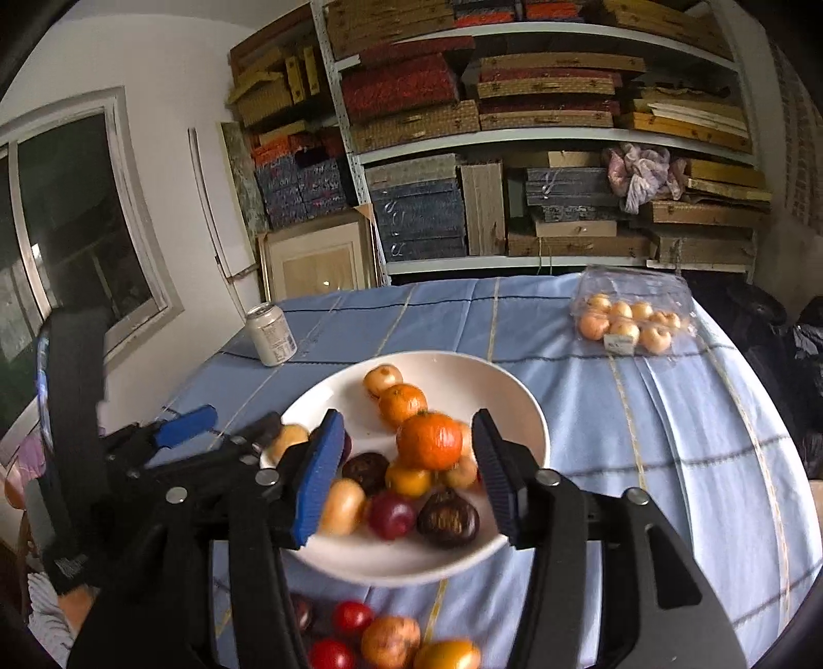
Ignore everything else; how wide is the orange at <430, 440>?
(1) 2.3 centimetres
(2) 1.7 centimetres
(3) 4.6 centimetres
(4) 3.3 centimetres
3
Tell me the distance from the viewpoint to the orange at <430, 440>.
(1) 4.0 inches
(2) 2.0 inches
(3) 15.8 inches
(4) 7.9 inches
4
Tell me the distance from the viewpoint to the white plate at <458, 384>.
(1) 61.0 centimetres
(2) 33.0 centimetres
2
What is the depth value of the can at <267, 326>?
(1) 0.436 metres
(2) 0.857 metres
1
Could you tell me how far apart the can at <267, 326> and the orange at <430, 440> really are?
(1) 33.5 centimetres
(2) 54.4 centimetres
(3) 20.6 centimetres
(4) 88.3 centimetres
1
